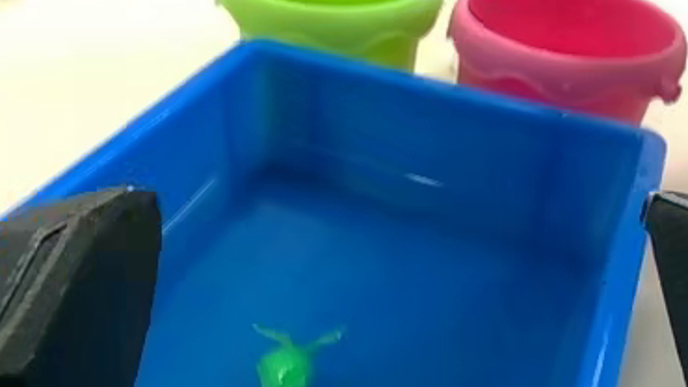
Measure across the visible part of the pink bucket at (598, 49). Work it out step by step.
Physical size ~ 10.7 cm
Edge pixels: (451, 18), (684, 68)
Size in the image = sqrt((684 - 451)**2 + (68 - 18)**2) = 238 px
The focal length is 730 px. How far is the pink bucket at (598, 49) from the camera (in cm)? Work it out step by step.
Distance = focal length * physical size / size in the image = 730 * 10.7 / 238 = 32.8 cm
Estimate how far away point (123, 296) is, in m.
0.08
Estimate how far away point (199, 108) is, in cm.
30.5
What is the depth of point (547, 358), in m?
0.28
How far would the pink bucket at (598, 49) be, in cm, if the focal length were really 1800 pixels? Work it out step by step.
Distance = focal length * physical size / size in the image = 1800 * 10.7 / 238 = 80.9 cm
